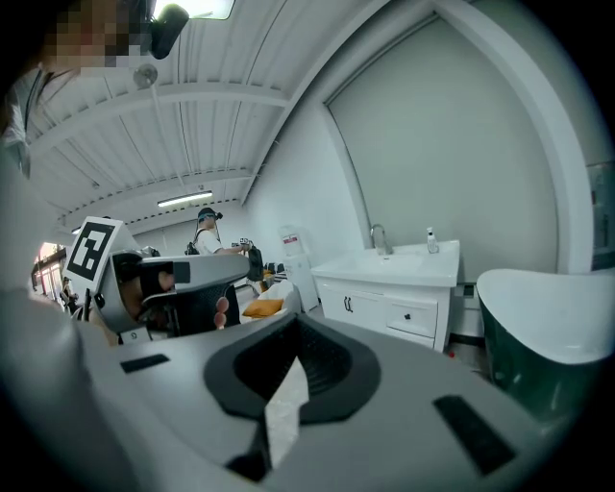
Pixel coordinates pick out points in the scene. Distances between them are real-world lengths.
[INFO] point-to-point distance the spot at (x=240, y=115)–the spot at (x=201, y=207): 11.1 ft
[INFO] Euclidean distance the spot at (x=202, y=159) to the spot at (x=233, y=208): 8.5 ft
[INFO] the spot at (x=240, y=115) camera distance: 5.0 ft
